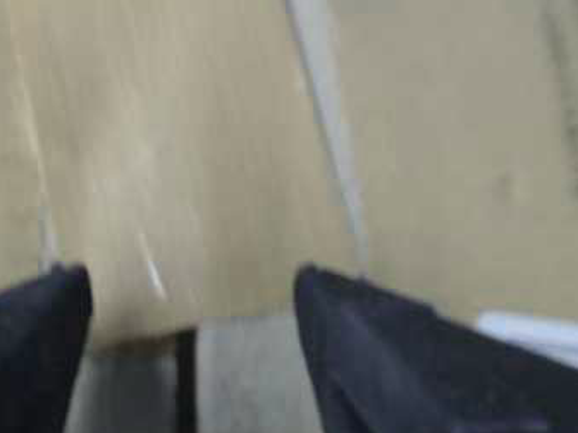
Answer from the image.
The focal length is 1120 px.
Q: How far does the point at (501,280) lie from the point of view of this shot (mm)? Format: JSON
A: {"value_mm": 196}
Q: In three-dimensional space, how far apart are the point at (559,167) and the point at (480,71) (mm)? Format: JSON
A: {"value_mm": 23}
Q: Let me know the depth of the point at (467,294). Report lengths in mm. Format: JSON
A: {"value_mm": 193}
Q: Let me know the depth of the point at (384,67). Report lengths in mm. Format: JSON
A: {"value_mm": 209}
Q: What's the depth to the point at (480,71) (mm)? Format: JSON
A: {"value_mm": 216}
